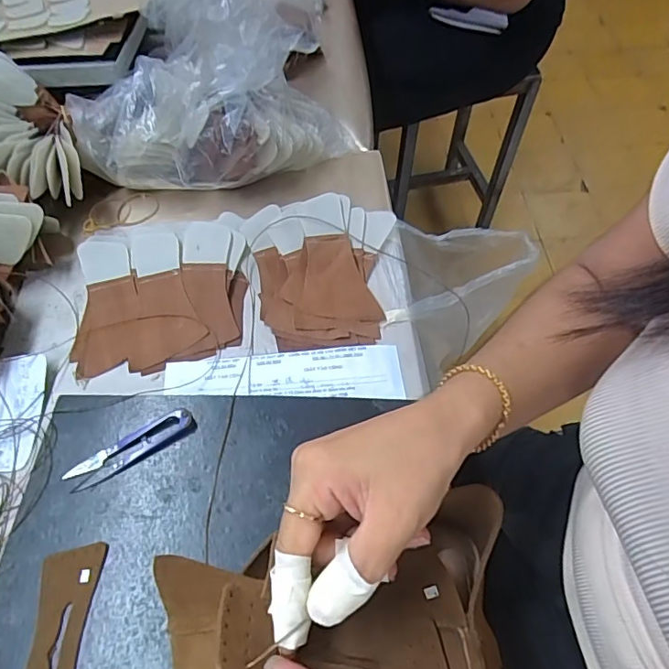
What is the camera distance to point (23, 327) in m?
0.478

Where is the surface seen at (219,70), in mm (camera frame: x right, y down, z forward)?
(-119, -270, 511)

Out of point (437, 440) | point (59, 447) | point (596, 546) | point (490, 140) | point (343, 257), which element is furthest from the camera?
point (490, 140)

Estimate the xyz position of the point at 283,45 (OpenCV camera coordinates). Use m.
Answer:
(-0.058, -0.319, 0.558)

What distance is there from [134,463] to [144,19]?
0.473 meters

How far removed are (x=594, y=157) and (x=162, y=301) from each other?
1665 mm

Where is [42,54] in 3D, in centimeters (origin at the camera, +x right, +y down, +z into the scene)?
(-31.9, -30.5, 53.2)

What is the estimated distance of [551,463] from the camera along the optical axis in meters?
0.450

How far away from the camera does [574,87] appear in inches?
73.92

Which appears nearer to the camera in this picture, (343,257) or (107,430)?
(107,430)

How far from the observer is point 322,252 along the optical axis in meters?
0.500

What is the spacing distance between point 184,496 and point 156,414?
72mm

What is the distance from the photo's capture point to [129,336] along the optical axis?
46.6cm

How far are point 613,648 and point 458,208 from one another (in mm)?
1335

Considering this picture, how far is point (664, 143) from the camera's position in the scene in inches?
67.81

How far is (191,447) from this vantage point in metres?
0.395

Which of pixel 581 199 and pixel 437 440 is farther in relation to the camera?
pixel 581 199

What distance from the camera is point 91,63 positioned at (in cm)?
53.4

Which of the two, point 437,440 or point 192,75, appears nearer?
point 437,440

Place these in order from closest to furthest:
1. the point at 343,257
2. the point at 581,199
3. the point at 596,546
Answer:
the point at 596,546 → the point at 343,257 → the point at 581,199

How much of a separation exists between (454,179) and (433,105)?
0.494 metres

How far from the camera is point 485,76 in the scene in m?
0.997

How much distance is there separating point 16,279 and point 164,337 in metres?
0.175
